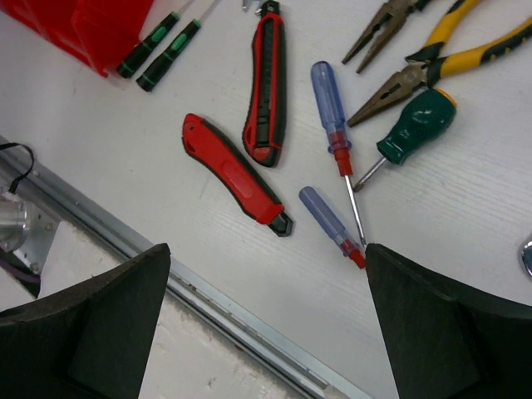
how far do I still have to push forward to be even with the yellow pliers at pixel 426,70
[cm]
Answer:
16.0 cm
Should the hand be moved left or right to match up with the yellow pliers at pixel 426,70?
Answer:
right
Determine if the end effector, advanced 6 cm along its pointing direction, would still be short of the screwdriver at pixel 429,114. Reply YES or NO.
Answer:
YES
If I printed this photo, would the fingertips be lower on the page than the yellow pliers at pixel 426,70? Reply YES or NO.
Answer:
YES
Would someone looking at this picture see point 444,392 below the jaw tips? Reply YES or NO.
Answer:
YES
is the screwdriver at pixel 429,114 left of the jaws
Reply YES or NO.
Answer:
NO
